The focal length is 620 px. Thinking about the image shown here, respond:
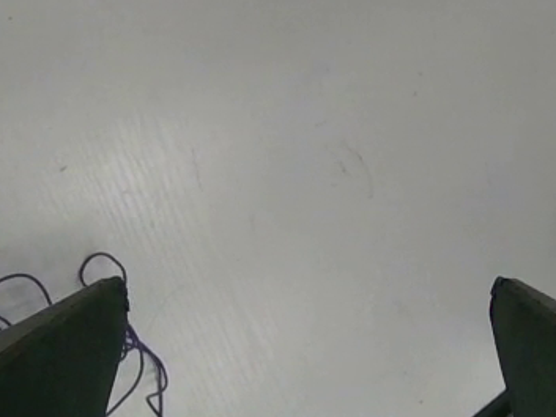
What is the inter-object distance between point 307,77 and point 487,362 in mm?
274

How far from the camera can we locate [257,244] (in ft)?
1.320

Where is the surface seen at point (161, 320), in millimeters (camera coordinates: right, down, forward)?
(-70, 67, 374)

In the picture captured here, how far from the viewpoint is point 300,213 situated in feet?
1.365

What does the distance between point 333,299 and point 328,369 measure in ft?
0.159

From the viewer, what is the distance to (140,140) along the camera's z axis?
36.7 centimetres

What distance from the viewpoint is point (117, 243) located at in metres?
0.362

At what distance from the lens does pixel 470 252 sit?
486 mm

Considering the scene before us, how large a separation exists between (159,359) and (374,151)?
204 mm

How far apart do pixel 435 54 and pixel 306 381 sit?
26.1 centimetres

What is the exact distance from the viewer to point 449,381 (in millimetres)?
479

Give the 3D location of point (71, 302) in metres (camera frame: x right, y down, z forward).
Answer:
(-0.042, 0.019, 0.127)

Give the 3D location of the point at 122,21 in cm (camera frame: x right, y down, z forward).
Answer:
(-8.9, -10.7, 36.1)

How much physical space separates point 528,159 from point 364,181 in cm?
17.1

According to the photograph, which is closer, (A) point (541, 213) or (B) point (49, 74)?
(B) point (49, 74)

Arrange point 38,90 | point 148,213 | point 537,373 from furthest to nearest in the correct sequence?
point 148,213 > point 38,90 > point 537,373

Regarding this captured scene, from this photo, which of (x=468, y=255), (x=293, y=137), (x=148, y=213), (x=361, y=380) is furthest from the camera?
(x=468, y=255)

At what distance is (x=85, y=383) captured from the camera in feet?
0.406

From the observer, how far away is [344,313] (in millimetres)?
433

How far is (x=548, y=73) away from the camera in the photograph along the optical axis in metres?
0.524

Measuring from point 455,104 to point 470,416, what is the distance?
0.823 feet

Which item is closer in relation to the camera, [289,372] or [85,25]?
[85,25]

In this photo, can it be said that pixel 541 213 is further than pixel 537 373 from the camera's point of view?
Yes
